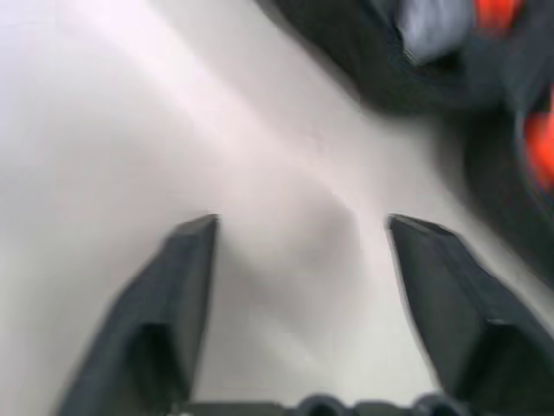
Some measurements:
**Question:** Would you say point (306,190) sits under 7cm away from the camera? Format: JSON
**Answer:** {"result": false}

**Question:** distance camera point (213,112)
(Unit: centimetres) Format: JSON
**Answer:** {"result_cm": 11.3}

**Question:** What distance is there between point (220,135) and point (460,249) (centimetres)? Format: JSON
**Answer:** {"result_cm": 7.7}

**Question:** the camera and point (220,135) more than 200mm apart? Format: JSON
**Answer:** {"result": false}

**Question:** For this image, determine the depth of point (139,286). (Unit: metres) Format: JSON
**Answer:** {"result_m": 0.066}

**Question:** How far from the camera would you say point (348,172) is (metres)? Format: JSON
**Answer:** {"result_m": 0.124}

